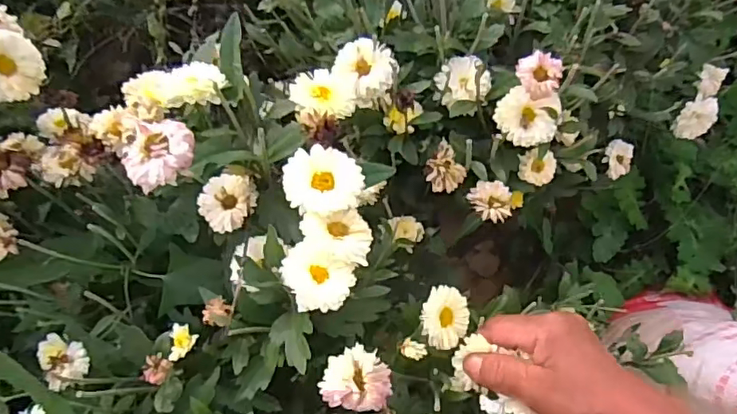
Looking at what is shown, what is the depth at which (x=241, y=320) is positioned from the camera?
14.39 inches

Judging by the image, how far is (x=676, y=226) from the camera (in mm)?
671

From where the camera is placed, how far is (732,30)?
800 mm

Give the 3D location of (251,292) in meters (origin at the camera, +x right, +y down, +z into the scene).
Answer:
(-0.073, 0.055, 0.352)

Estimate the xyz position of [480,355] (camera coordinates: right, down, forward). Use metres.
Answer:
(0.070, 0.092, 0.331)

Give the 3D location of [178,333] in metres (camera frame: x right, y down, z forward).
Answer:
(-0.123, 0.083, 0.365)

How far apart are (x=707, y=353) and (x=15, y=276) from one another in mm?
499

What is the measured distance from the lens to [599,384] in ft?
0.950

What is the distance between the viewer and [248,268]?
1.146 feet

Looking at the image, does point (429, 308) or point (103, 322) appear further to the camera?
point (103, 322)

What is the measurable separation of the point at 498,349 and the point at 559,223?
1.476ft

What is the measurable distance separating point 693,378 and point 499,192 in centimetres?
21.1

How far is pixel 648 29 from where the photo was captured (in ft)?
1.533

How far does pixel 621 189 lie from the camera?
668mm

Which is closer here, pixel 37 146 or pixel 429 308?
pixel 429 308

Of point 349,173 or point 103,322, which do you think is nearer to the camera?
point 349,173

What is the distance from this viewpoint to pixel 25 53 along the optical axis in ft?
1.192

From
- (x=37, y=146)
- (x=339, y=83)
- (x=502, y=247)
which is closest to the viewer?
(x=339, y=83)

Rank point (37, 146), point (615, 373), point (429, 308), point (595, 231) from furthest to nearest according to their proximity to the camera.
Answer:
point (595, 231), point (37, 146), point (429, 308), point (615, 373)

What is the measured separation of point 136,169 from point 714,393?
0.418 metres

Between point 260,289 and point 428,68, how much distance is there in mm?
214

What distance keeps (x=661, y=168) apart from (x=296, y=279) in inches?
23.23

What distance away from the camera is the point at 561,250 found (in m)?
0.748
